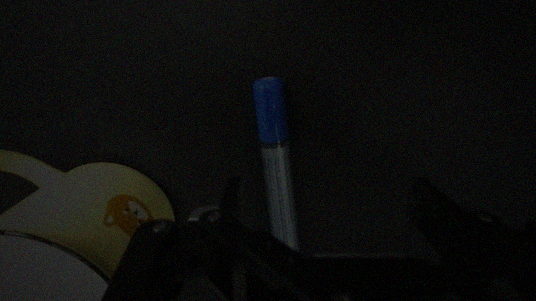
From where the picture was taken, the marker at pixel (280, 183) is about 7.3 inches away.
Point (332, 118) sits 7.5 inches from the camera.
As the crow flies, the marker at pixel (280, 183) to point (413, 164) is 3.6 inches.
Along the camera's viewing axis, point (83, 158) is 8.1 inches out.
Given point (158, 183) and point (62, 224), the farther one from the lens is point (158, 183).
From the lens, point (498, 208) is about 8.3 inches away.
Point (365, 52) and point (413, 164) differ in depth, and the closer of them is point (365, 52).
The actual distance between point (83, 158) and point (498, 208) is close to 11.2 inches.
